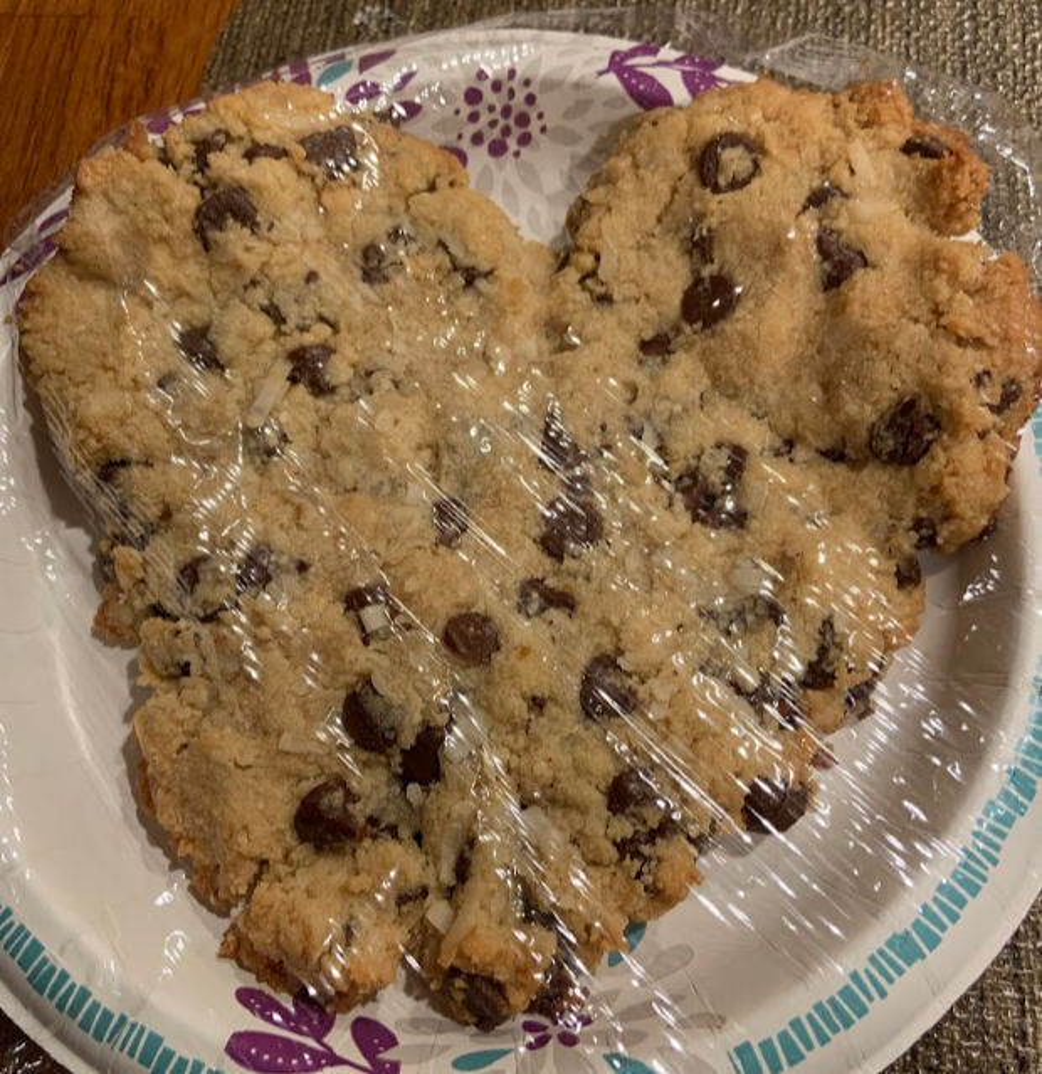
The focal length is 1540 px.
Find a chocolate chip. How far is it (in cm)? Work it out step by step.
Location: (715, 488)
Edge pixels: (710, 528), (721, 442)
Apparent size = sqrt((721 - 710)**2 + (528 - 442)**2) = 87 px
Physical size ~ 1.6 cm
Distance = focal length * physical size / apparent size = 1540 * 1.6 / 87 = 28.3 cm
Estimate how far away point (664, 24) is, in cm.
34.6
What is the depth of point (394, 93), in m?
0.329
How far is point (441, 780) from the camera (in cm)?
27.5
